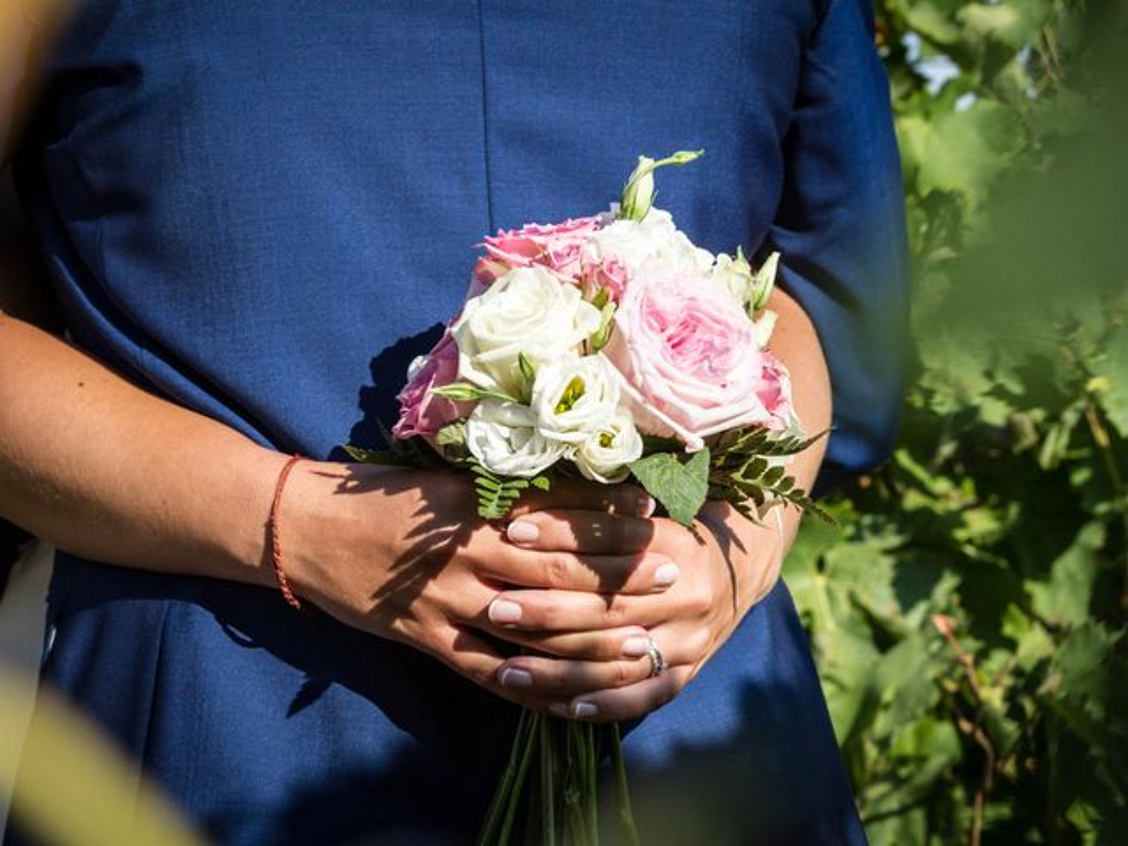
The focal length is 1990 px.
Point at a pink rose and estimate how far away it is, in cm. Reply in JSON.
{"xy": [690, 358], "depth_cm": 73.8}
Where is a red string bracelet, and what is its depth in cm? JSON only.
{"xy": [275, 534], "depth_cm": 78.1}
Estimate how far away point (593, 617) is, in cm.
77.9
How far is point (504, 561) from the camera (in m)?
0.77
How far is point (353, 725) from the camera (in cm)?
80.9
